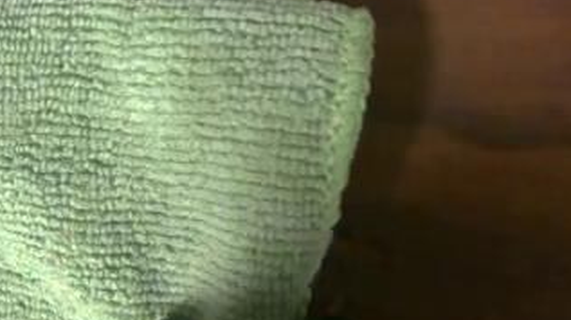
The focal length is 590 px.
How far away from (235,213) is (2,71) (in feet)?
0.161

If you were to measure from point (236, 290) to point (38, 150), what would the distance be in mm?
41

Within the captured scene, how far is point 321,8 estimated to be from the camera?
0.295ft

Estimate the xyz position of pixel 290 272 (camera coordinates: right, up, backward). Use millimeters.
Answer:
(1, -16, -86)

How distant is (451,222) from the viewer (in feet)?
0.321

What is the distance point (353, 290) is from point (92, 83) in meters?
0.056

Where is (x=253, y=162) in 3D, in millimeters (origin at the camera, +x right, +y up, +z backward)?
(-5, 0, -88)

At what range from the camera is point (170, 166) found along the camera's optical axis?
0.092 m

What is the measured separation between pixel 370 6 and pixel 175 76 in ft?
0.120

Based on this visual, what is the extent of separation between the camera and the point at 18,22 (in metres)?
0.099

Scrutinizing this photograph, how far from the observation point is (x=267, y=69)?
89 mm

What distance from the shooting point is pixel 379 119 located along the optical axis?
101 mm

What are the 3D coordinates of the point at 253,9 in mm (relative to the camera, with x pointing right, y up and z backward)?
(-5, 23, -91)

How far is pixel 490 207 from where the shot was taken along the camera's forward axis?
9.7 cm

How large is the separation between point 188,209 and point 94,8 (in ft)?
0.124

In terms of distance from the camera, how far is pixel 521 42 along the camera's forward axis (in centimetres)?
9.8

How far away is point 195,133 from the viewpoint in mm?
91

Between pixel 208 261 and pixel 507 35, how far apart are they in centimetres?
6.1
